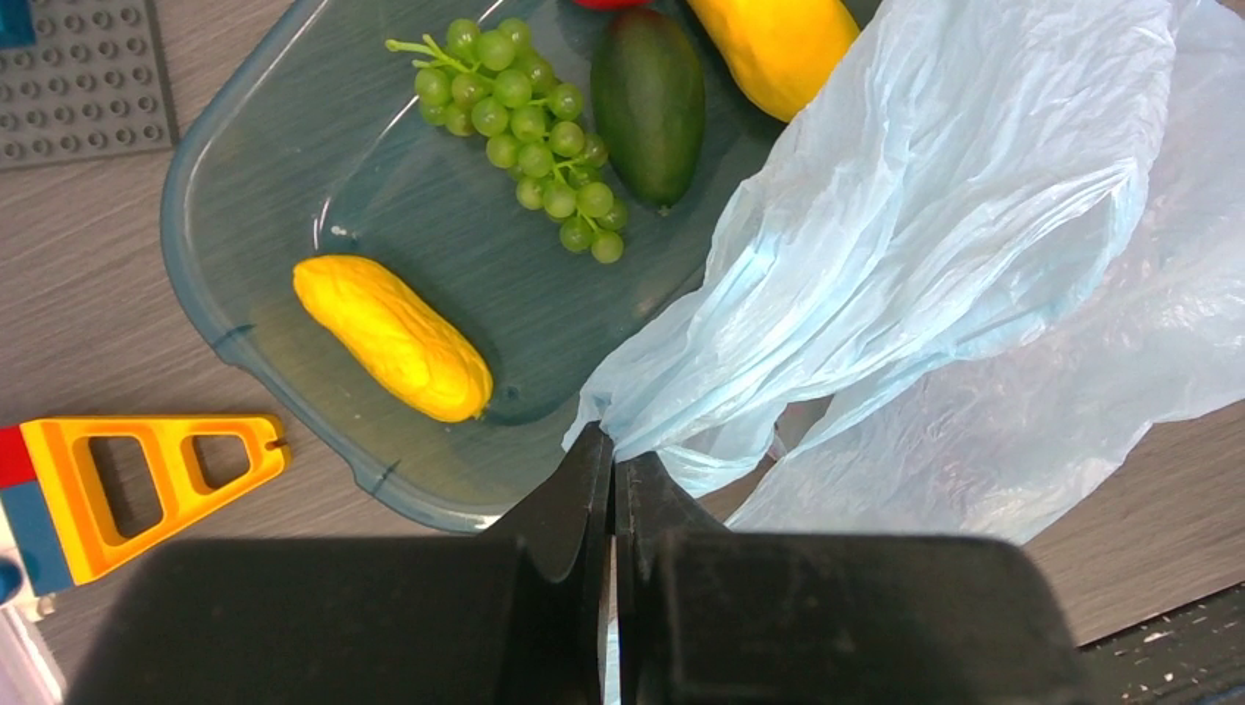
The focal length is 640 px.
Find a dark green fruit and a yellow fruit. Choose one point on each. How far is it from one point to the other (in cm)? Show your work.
Dark green fruit: pixel (646, 65), depth ≈ 30.9 cm
Yellow fruit: pixel (400, 338), depth ≈ 33.2 cm
Gap in the image plane ≈ 18.5 cm
Depth gap = 33.2 - 30.9 = 2.3 cm
Total distance = sqrt(gap in the image plane^2 + depth gap^2) = sqrt(18.5^2 + 2.3^2) = 18.6 cm
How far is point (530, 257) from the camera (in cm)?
37.5
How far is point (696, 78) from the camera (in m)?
0.32
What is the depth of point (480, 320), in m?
0.38
